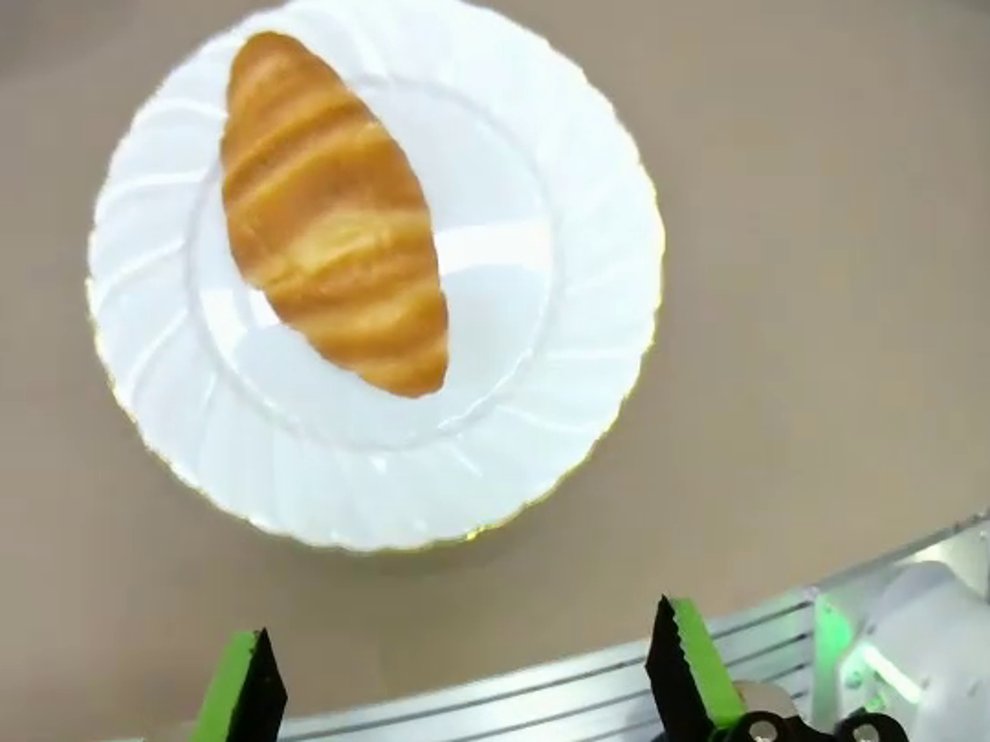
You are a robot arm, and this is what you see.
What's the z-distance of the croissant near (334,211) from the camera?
Its depth is about 20.4 cm.

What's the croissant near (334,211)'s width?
It's about 6.9 cm across.

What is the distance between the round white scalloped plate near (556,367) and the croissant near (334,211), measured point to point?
Estimated: 10.6 cm.

